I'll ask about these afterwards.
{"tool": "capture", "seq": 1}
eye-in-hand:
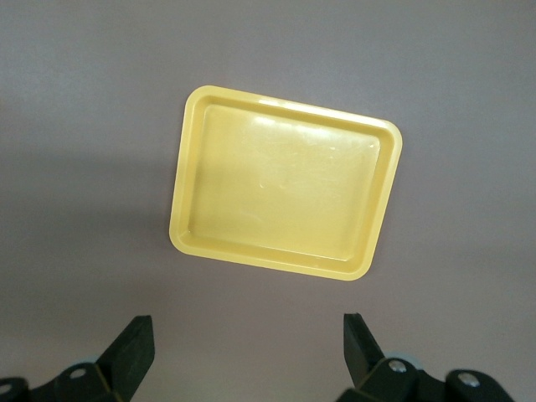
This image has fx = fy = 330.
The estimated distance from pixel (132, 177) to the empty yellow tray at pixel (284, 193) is 250 mm.
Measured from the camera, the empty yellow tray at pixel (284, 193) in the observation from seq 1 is 537 mm away.
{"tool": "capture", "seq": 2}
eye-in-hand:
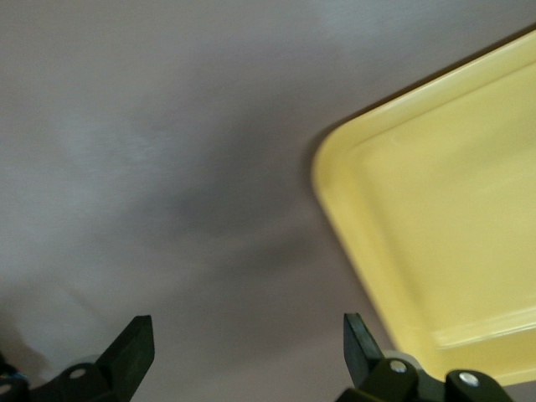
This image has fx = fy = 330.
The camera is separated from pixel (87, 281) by 316 mm.
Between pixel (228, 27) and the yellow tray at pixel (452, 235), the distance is 223 mm.
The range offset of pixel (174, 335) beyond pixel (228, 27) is 128 mm.
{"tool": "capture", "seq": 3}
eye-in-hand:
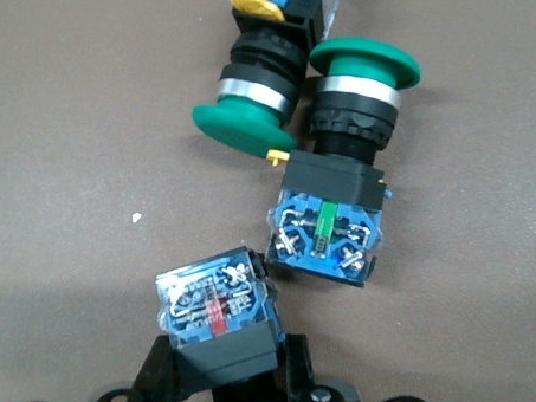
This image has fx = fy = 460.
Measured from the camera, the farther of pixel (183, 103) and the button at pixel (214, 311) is pixel (183, 103).
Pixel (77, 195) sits 191 mm from the camera.
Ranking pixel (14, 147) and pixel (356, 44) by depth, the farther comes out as pixel (14, 147).
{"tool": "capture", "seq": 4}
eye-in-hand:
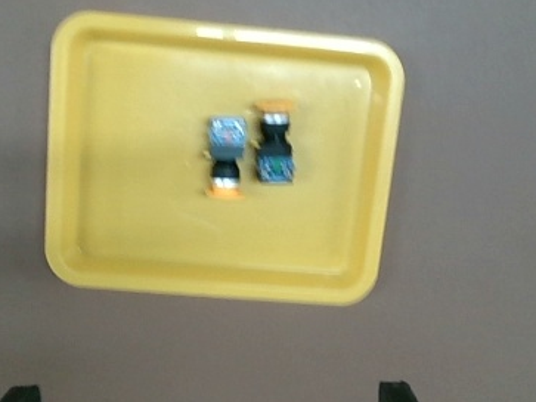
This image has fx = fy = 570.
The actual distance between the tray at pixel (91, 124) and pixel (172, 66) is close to 100 mm.
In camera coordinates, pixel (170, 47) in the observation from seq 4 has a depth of 555 mm.
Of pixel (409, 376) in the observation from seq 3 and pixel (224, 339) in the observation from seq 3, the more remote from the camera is pixel (409, 376) in the observation from seq 3.
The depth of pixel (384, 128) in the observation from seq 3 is 145 mm.
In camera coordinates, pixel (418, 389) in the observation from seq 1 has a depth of 98 mm.
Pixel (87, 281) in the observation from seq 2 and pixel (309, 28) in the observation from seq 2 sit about 299 mm from each other.
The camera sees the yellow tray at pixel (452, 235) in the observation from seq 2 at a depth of 252 mm.
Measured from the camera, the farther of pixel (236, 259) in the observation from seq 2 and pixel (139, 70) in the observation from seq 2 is pixel (236, 259) in the observation from seq 2.
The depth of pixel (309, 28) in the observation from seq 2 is 202 mm.
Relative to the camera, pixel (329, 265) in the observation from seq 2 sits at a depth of 275 mm.
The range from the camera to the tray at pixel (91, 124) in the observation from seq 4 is 564 mm.
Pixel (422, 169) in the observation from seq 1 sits 531 mm from the camera.
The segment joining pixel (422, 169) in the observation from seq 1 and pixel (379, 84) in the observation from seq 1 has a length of 156 mm.
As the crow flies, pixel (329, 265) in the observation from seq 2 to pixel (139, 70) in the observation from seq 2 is 209 mm.
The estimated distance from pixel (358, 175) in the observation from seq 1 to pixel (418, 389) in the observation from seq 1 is 459 mm.
